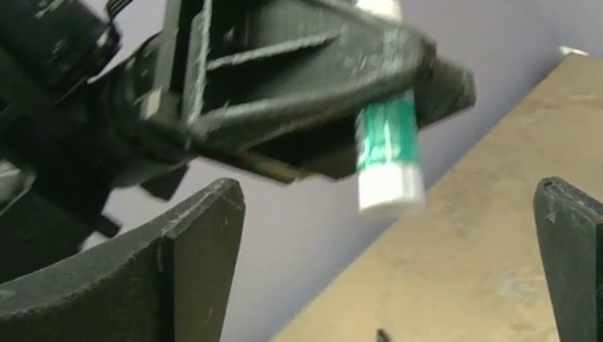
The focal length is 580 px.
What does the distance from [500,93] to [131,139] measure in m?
0.71

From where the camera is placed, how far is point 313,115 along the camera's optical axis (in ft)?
0.60

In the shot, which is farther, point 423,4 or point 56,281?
point 423,4

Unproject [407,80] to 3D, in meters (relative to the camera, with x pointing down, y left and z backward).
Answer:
(-0.026, -0.031, -0.162)

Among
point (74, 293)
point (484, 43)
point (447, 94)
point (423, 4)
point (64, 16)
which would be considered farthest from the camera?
point (484, 43)

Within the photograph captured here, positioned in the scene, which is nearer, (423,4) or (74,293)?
(74,293)

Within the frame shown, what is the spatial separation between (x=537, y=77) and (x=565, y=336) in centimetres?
84.7

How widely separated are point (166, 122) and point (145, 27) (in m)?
0.51

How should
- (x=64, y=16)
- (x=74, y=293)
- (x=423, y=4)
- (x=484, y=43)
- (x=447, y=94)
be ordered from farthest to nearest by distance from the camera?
(x=484, y=43) → (x=423, y=4) → (x=64, y=16) → (x=447, y=94) → (x=74, y=293)

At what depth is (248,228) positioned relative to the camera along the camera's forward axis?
0.80 metres

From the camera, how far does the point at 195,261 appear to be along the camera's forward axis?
0.11 meters

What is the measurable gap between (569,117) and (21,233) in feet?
2.17

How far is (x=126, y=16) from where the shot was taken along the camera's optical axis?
66.1 centimetres

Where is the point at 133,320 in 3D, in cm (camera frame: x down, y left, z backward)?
(2.1, 2.3, -8.7)

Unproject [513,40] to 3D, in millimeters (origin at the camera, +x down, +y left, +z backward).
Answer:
(-199, -323, -831)

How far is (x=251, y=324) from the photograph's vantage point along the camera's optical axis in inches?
33.23

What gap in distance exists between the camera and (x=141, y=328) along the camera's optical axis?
0.291 feet

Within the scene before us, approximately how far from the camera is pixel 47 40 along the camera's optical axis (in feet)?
0.85

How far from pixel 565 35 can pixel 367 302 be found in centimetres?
49.8

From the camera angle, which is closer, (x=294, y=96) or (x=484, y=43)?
(x=294, y=96)

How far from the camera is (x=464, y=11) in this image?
2.584 feet

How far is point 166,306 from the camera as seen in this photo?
97mm

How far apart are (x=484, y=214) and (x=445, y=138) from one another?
0.551 feet
